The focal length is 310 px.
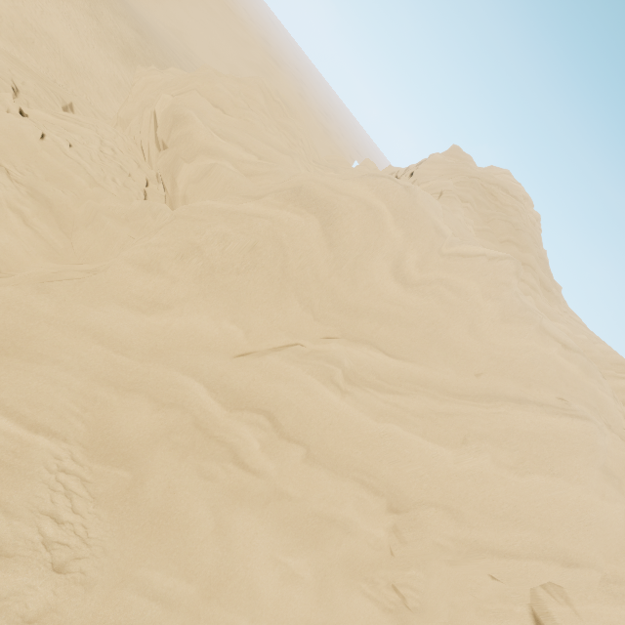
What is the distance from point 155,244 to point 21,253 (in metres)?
7.66

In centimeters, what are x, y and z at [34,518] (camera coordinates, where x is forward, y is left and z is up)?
(496, 441, -326)

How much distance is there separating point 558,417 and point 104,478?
33.2ft

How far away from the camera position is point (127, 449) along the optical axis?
609 centimetres

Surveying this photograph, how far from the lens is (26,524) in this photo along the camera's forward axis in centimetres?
488

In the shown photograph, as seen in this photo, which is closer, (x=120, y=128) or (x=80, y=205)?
(x=80, y=205)

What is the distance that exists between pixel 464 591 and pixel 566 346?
7.46 meters

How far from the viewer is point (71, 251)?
11773mm

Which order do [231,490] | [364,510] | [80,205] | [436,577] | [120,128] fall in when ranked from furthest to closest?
[120,128], [80,205], [436,577], [364,510], [231,490]

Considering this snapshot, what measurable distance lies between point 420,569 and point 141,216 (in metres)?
13.5

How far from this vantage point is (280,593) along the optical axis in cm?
641

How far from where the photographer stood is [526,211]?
60.2 feet

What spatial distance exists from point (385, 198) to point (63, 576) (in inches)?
368

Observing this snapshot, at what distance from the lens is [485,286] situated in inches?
342

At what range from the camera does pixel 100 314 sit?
669 centimetres

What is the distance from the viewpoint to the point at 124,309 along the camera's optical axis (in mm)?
7012

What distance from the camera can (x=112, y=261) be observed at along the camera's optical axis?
27.0ft

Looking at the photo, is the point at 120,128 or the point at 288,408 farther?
the point at 120,128

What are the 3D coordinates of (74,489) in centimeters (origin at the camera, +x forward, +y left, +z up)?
(548, 417, -311)

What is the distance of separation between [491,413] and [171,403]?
25.0 ft

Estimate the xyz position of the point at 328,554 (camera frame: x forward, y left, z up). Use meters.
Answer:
(7.00, -0.36, -5.41)

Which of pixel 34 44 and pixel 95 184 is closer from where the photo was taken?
pixel 95 184

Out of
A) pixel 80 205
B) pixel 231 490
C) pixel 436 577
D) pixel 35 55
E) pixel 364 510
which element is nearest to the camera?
pixel 231 490
